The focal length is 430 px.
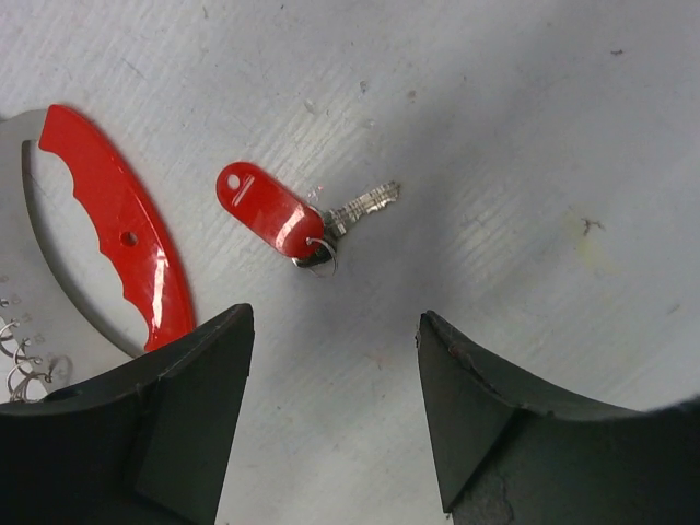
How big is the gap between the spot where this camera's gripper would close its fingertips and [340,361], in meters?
0.050

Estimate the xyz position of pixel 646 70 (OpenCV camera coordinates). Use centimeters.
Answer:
(10.4, -6.9, 14.8)

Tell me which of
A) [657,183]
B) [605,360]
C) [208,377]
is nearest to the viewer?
[208,377]

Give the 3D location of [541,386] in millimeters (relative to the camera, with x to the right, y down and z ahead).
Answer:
(38, 23, 83)

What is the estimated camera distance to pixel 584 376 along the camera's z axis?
183 mm

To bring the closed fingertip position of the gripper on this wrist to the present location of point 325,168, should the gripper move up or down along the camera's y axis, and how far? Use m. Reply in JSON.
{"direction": "up", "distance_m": 0.056}

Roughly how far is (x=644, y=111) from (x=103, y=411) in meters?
0.184

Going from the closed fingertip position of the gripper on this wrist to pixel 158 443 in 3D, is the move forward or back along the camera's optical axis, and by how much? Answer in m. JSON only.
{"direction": "back", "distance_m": 0.071}

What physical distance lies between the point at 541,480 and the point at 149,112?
17.9cm

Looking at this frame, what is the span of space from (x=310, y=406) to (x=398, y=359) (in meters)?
0.048

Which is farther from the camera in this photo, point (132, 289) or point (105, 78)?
point (132, 289)

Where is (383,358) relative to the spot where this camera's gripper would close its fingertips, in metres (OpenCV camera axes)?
(0.021, 0.023, 0.041)

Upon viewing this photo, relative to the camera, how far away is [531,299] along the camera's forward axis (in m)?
0.176

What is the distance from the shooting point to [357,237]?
17.6 cm

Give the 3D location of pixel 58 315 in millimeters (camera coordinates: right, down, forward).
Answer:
(-137, 23, 202)

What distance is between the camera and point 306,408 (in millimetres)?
202

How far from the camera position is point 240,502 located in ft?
0.728

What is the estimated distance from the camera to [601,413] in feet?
0.221

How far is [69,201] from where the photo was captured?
18.5 cm

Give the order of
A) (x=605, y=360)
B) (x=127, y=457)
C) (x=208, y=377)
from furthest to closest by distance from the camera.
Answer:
(x=605, y=360), (x=208, y=377), (x=127, y=457)

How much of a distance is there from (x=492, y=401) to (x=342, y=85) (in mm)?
128

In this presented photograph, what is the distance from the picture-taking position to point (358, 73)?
0.158 m

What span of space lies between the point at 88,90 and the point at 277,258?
101 mm

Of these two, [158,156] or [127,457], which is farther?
[158,156]

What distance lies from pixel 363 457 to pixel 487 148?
150mm

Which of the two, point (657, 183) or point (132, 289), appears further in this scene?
point (132, 289)

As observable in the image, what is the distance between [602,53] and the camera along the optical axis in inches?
5.83
